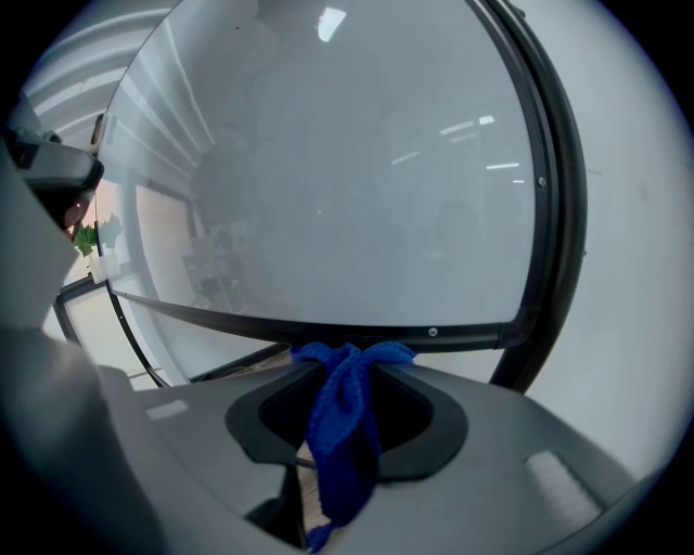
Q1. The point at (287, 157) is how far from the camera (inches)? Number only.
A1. 2.8

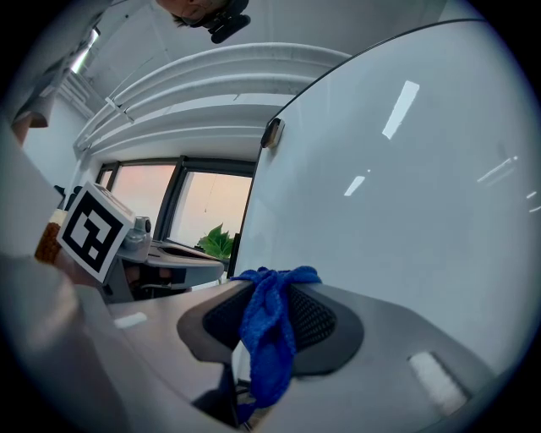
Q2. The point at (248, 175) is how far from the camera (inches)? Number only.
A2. 41.0

